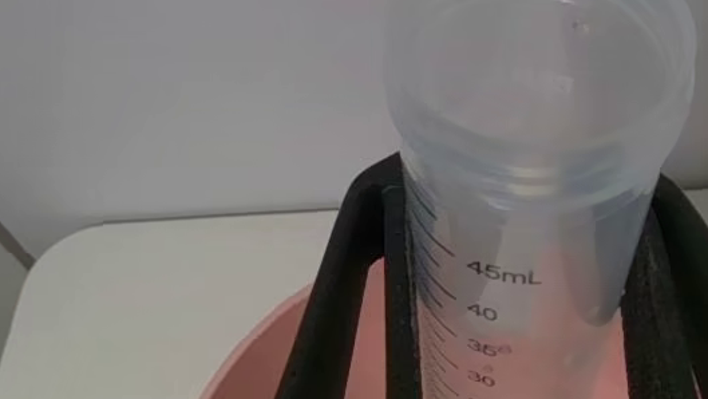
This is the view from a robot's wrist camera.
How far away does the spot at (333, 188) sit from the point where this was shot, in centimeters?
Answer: about 33 centimeters
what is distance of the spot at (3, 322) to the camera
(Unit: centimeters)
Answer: about 43 centimeters
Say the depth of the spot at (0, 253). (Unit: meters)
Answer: about 0.37 meters
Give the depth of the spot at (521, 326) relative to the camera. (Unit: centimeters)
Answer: about 11 centimeters
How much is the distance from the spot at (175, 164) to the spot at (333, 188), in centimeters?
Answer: about 6 centimeters
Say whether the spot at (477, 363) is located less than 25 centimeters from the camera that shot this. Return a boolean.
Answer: true
